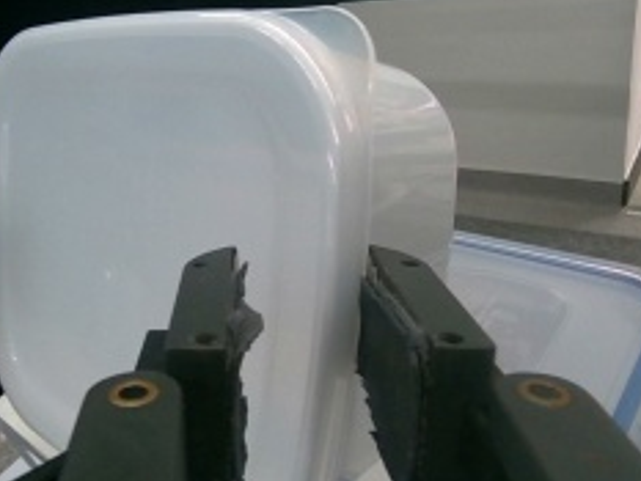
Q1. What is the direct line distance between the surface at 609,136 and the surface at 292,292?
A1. ~1.715 meters

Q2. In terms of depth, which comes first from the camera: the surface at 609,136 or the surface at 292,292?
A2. That would be the surface at 292,292.

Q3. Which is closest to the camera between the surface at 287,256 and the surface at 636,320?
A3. Going with the surface at 287,256.

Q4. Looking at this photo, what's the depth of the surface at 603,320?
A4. Maybe 0.199 meters.

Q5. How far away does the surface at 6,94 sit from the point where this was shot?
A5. The camera is 0.168 meters from the surface at 6,94.

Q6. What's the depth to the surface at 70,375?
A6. Estimated at 0.176 meters.

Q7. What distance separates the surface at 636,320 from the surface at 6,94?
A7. I get 0.203 meters.

